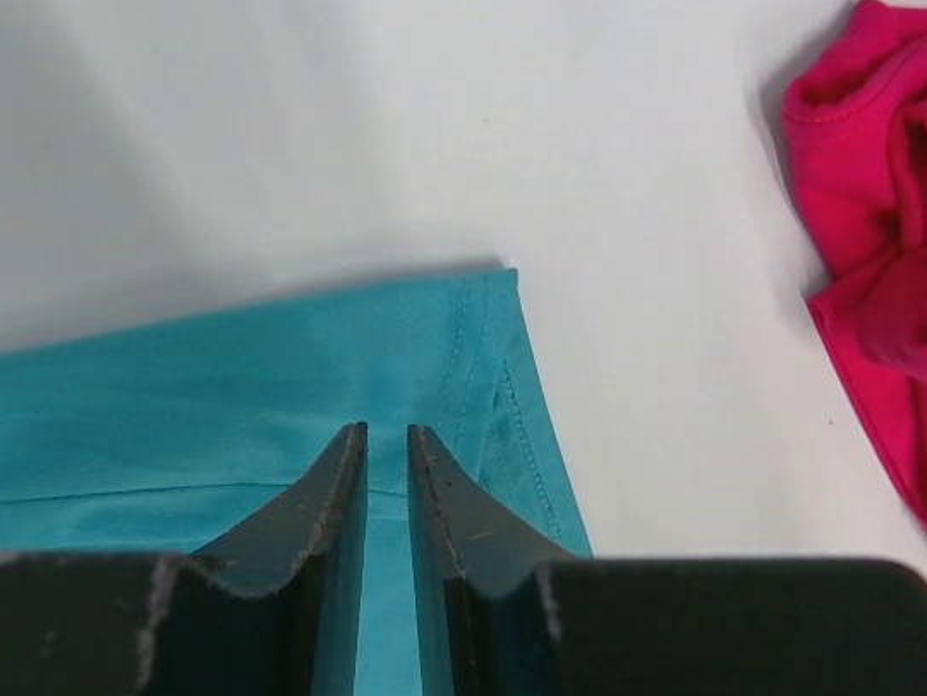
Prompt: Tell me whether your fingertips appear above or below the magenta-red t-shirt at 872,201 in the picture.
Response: Below.

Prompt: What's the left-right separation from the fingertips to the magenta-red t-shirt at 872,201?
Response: 6.4 inches to the right.

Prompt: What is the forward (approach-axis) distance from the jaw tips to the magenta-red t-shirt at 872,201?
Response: 3.9 inches.

